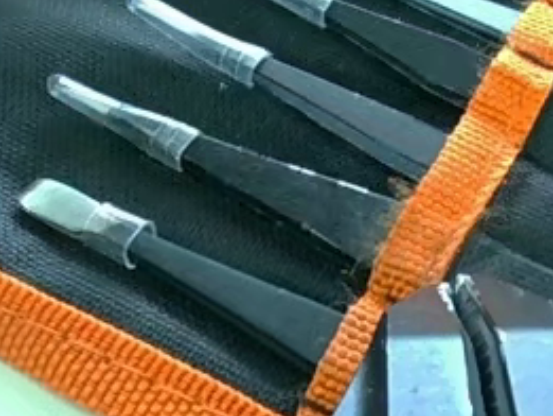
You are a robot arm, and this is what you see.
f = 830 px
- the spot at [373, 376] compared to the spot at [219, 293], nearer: the spot at [373, 376]
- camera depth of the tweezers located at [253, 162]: 117 mm
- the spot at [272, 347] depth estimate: 104 mm
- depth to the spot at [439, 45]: 131 mm
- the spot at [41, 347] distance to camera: 104 mm
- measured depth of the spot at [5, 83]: 126 mm
